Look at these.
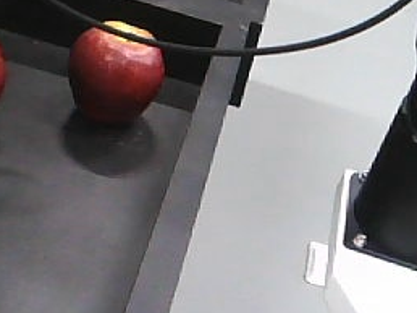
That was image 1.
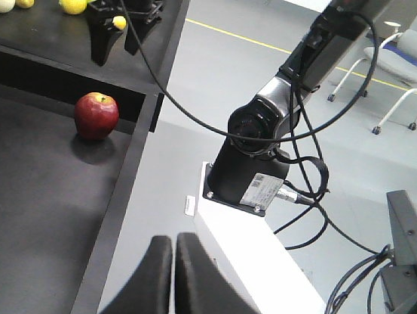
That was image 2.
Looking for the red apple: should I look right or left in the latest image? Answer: left
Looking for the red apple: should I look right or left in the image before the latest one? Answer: left
